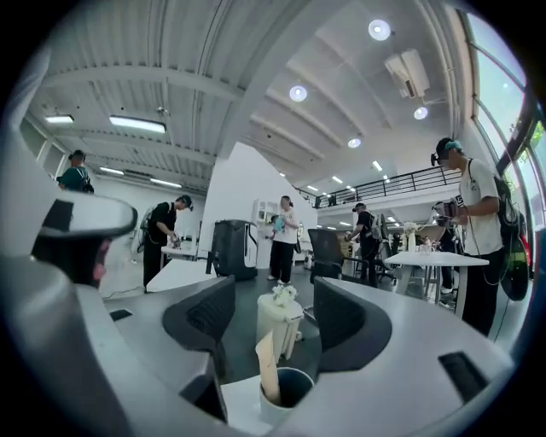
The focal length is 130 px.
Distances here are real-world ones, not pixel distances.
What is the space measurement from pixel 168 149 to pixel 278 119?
4477 mm

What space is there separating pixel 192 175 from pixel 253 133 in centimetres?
358.6

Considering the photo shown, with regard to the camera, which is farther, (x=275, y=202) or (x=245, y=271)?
(x=275, y=202)

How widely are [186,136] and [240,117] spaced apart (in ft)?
4.712

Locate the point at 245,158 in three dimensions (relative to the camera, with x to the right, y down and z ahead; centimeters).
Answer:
(-79.8, -161.7, 344.7)

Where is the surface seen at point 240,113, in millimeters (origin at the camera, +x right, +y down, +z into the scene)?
(-413, -1272, 1333)

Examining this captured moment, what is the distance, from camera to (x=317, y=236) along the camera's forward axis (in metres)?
1.375

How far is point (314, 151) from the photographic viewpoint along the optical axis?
611.5 cm

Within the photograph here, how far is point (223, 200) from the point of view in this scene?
8.492 ft

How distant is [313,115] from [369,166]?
3194 mm

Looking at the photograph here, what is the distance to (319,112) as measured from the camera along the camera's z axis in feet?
13.433

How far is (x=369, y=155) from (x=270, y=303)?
6.302 meters

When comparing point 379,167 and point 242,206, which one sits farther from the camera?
point 379,167

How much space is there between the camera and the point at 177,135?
191.5cm

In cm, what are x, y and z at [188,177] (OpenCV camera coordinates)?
(-280.6, -125.2, 370.4)

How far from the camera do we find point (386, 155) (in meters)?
3.845

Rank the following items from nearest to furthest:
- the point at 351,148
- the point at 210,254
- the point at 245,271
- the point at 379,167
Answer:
the point at 210,254 → the point at 245,271 → the point at 379,167 → the point at 351,148

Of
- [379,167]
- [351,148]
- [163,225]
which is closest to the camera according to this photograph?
[163,225]

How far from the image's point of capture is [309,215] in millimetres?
4797

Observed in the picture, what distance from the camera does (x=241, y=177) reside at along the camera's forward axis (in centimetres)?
325.3

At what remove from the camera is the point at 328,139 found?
5374 millimetres

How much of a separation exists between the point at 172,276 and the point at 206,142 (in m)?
2.535

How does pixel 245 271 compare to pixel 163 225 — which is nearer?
pixel 163 225
